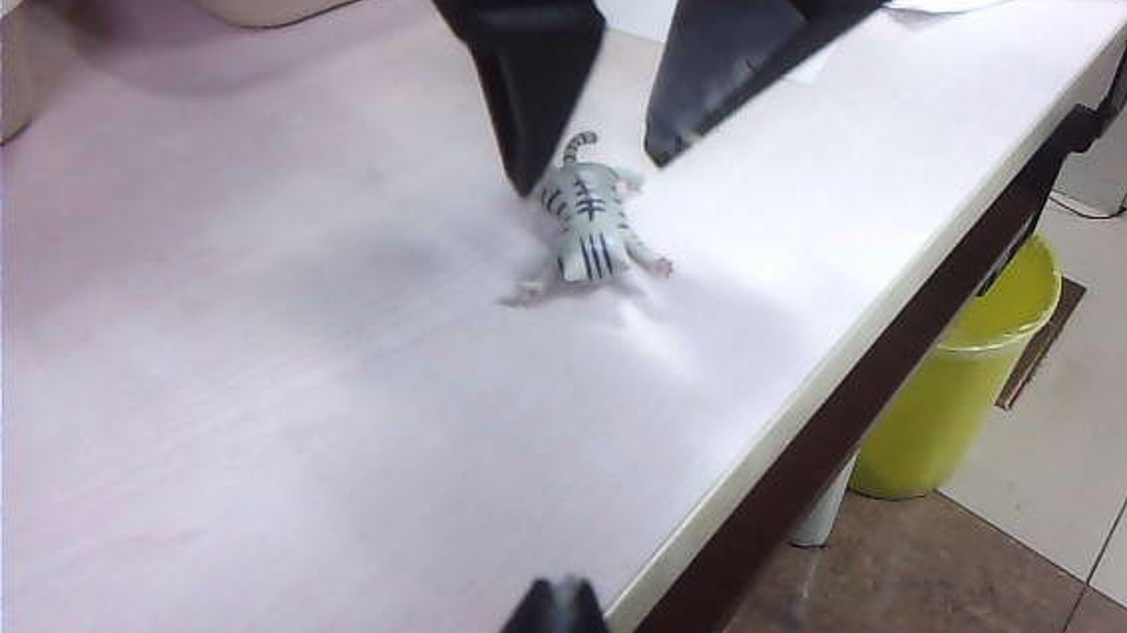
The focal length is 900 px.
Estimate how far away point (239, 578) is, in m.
0.195
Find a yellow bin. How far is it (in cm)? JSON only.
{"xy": [976, 369], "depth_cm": 85.8}
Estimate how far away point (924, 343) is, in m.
0.385
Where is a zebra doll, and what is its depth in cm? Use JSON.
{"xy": [588, 223], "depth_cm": 25.7}
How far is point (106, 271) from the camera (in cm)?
25.9
